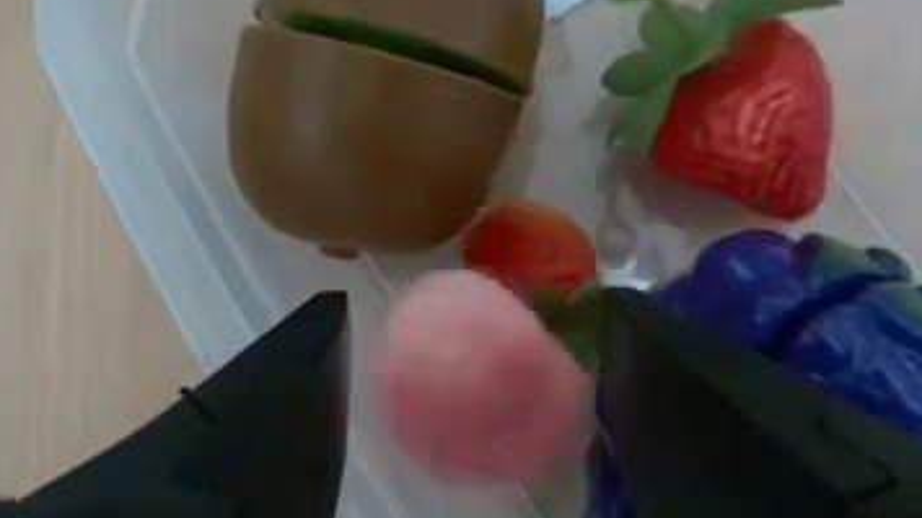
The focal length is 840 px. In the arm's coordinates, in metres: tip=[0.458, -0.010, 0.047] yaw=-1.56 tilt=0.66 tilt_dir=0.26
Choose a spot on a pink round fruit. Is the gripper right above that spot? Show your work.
Pink round fruit: pixel (483, 376)
Where the gripper would land: (475, 328)
Offset right in the picture: about 0.001 m
Offset up in the picture: about -0.006 m
Picture right, in the arm's axes = (cos(yaw), sin(yaw)) = (cos(-1.56), sin(-1.56)) = (0.011, -1.000)
Picture up, in the arm's axes = (-sin(yaw), cos(yaw)) = (1.000, 0.011)
Move = offset right * picture right + offset up * picture up = 0.001 * (0.011, -1.000) + (-0.006) * (1.000, 0.011) = (-0.006, -0.001) m
Target = tip + move = (0.458, -0.010) + (-0.006, -0.001) = (0.452, -0.011) m
Distance to move = sqrt((-0.006)^2 + (-0.001)^2) = 0.006 m
Lined up (within 0.02 m)? 0.006 < 0.02, so yes
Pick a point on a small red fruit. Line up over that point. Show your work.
Small red fruit: pixel (532, 249)
Where the gripper would land: (475, 328)
Offset right in the picture: about 0.007 m
Offset up in the picture: about 0.015 m
Picture right, in the arm's axes = (cos(yaw), sin(yaw)) = (cos(-1.56), sin(-1.56)) = (0.011, -1.000)
Picture up, in the arm's axes = (-sin(yaw), cos(yaw)) = (1.000, 0.011)
Move = offset right * picture right + offset up * picture up = 0.007 * (0.011, -1.000) + 0.015 * (1.000, 0.011) = (0.015, -0.007) m
Target = tip + move = (0.458, -0.010) + (0.015, -0.007) = (0.473, -0.017) m
Distance to move = sqrt(0.015^2 + (-0.007)^2) = 0.017 m
Lined up before moving (within 0.02 m)? 0.017 < 0.02, so yes
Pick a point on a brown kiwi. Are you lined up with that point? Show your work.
Brown kiwi: pixel (387, 47)
Where the gripper would land: (475, 328)
Offset right in the picture: about -0.013 m
Offset up in the picture: about 0.041 m
Picture right, in the arm's axes = (cos(yaw), sin(yaw)) = (cos(-1.56), sin(-1.56)) = (0.011, -1.000)
Picture up, in the arm's axes = (-sin(yaw), cos(yaw)) = (1.000, 0.011)
Move = offset right * picture right + offset up * picture up = -0.013 * (0.011, -1.000) + 0.041 * (1.000, 0.011) = (0.041, 0.013) m
Target = tip + move = (0.458, -0.010) + (0.041, 0.013) = (0.499, 0.003) m
Distance to move = sqrt(0.041^2 + 0.013^2) = 0.043 m
Lined up (within 0.02 m)? 0.043 >= 0.02, so no
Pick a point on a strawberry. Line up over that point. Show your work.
Strawberry: pixel (739, 112)
Where the gripper would land: (475, 328)
Offset right in the picture: about 0.040 m
Offset up in the picture: about 0.035 m
Picture right, in the arm's axes = (cos(yaw), sin(yaw)) = (cos(-1.56), sin(-1.56)) = (0.011, -1.000)
Picture up, in the arm's axes = (-sin(yaw), cos(yaw)) = (1.000, 0.011)
Move = offset right * picture right + offset up * picture up = 0.040 * (0.011, -1.000) + 0.035 * (1.000, 0.011) = (0.035, -0.040) m
Target = tip + move = (0.458, -0.010) + (0.035, -0.040) = (0.493, -0.050) m
Distance to move = sqrt(0.035^2 + (-0.040)^2) = 0.053 m
Lined up before moving (within 0.02 m)? 0.053 >= 0.02, so no
